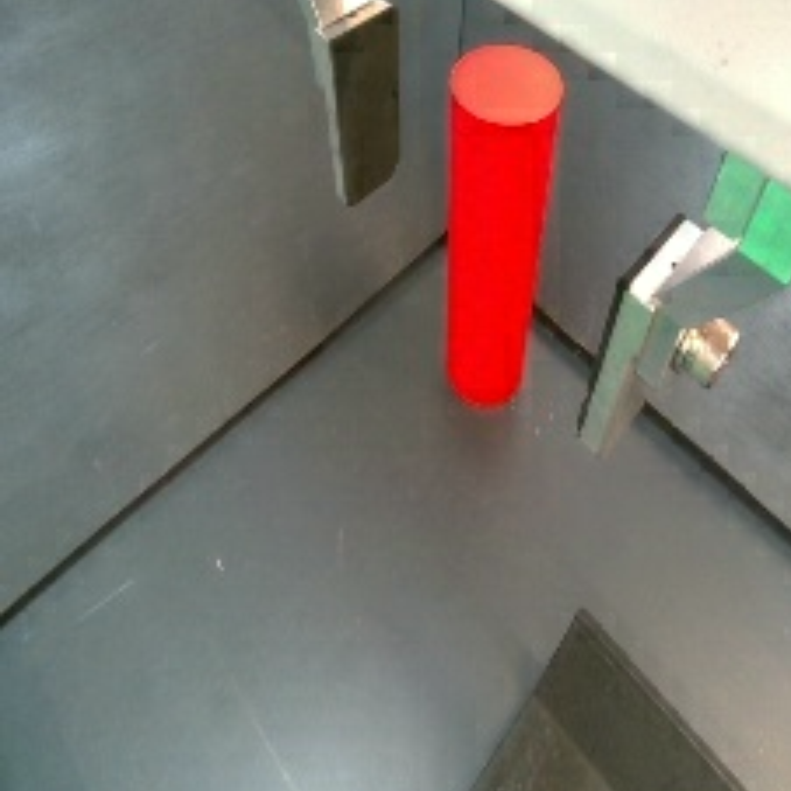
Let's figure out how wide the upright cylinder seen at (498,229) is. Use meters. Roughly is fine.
0.05 meters
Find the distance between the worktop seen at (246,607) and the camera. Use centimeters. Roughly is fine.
29 centimeters
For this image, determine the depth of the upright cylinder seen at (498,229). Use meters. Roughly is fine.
0.26 meters
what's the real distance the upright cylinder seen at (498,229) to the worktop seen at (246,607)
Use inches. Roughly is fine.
8 inches
